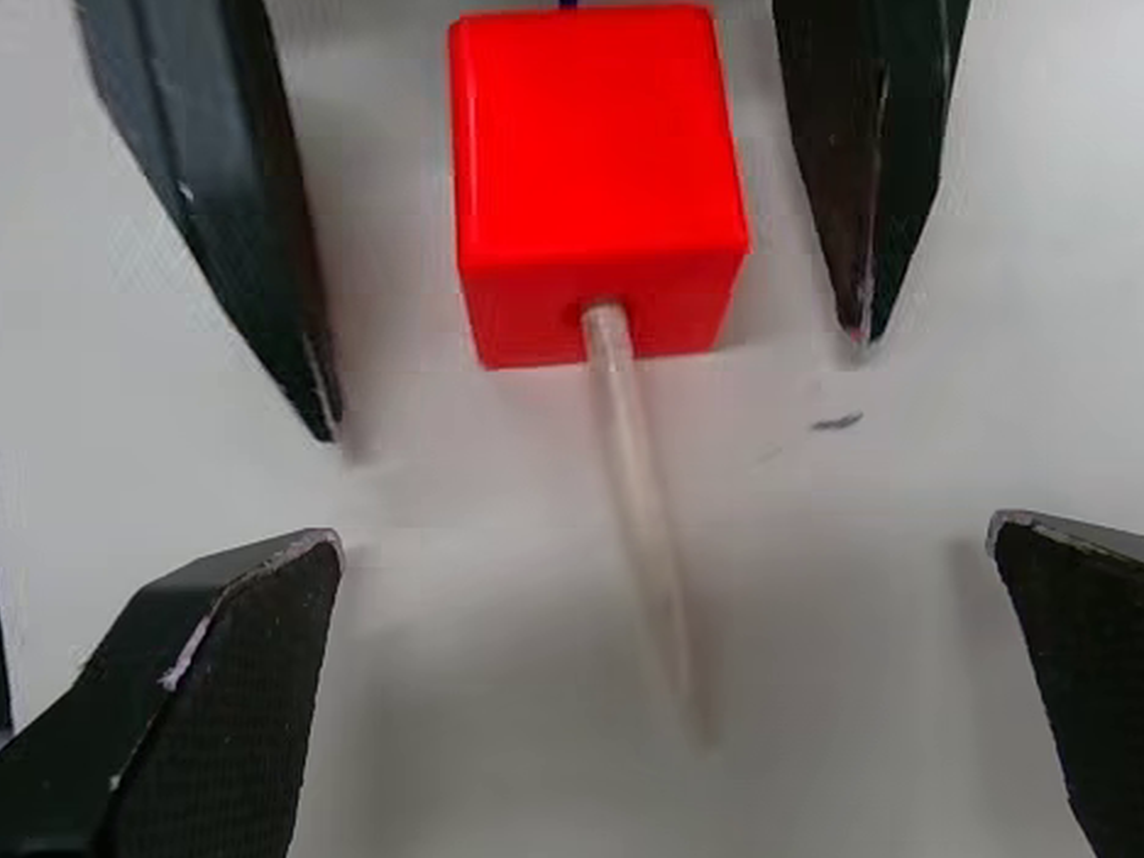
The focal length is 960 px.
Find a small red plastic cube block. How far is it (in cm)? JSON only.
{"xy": [590, 111], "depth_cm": 9.8}
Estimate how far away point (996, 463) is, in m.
0.114
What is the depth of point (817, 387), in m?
0.116
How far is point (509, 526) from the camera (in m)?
0.111
